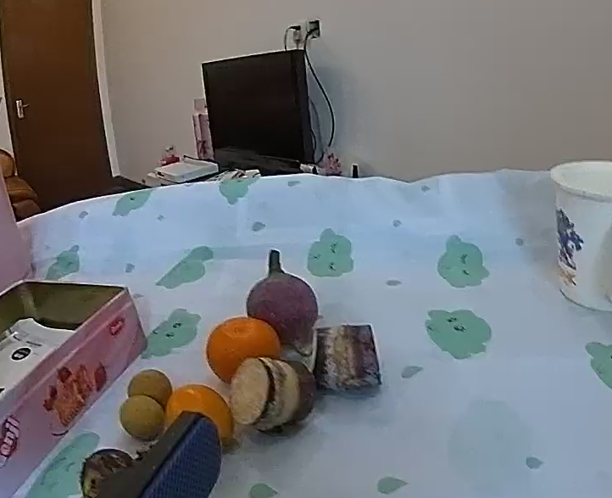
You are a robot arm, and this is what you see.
Query: Report the depth difference of the spot at pixel (394,159) with respect to the white mug at (609,235).
Result: About 145.2 centimetres
Query: Report the depth difference of the spot at pixel (446,202) with respect to the spot at pixel (246,327).
Result: About 15.1 centimetres
Query: Report the depth difference of the spot at pixel (471,330) with respect to the spot at pixel (282,492).
Result: About 10.5 centimetres
Query: Tell me how far into the scene the spot at pixel (189,274) sits, measured from the camera.
Result: About 49.9 centimetres
Query: From the camera, how far is the spot at pixel (229,343)?
Result: About 31.6 centimetres
